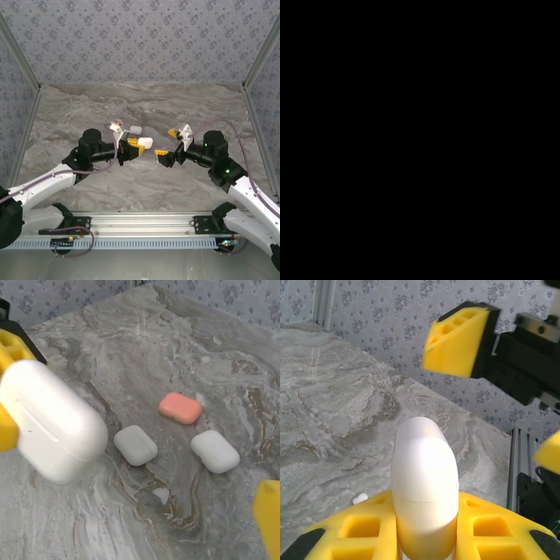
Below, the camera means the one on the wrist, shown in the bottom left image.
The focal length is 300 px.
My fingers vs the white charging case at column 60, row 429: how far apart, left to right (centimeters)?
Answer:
left: 1.9
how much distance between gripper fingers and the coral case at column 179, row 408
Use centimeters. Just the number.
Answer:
36.6
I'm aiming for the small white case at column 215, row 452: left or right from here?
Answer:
right
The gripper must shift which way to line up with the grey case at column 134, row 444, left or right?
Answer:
right
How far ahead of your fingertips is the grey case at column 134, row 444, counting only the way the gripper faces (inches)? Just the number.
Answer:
10.1
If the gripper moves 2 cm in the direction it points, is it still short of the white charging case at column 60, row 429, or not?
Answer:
Yes.
